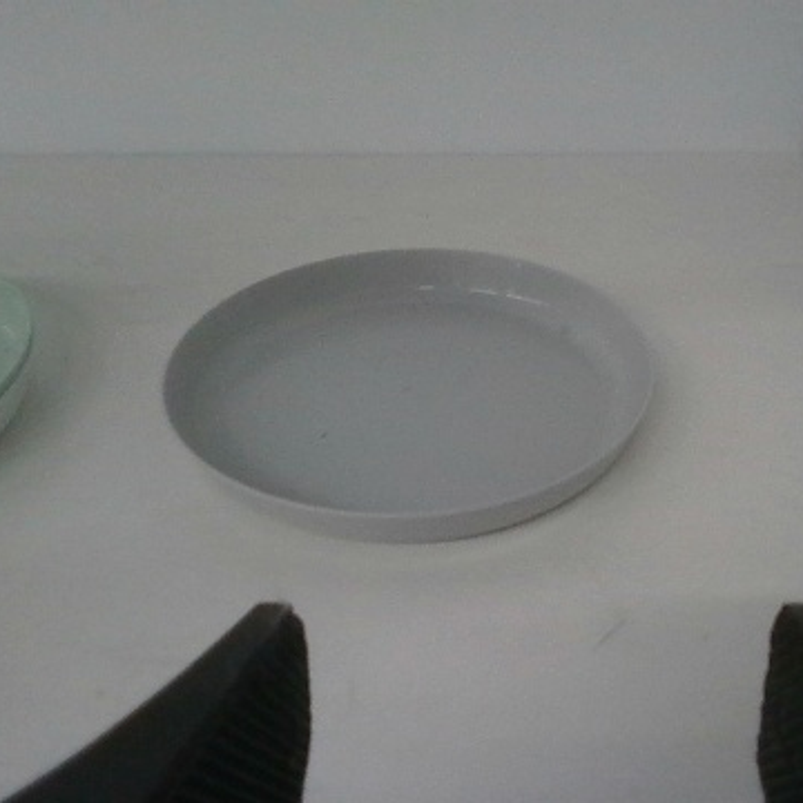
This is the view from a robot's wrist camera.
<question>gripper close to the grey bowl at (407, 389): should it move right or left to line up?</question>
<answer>Left</answer>
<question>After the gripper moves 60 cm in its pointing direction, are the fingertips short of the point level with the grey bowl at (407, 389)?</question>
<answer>No</answer>
